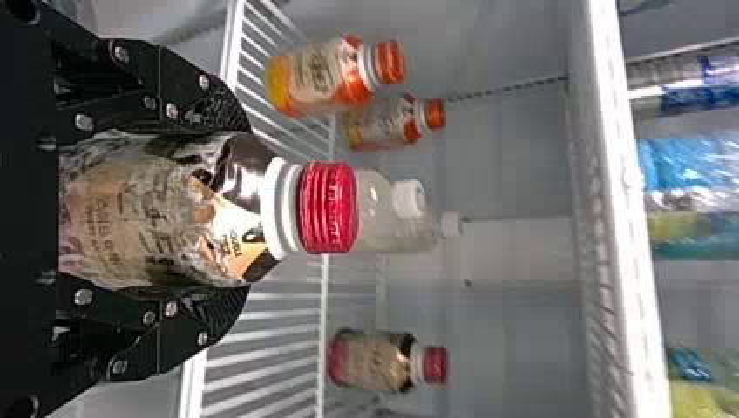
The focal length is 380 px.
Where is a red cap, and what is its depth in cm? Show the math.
Position in the image: (326, 195)
Opposite edges: (328, 162), (328, 251)
Size in pixels = 251 - 162 = 89 px
Physical size: about 3.8 cm
Depth = focal length * physical size / size in pixels = 380 * 3.8 / 89 = 16.2 cm
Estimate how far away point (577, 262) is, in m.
0.481
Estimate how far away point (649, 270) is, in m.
0.175
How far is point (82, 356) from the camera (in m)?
0.101
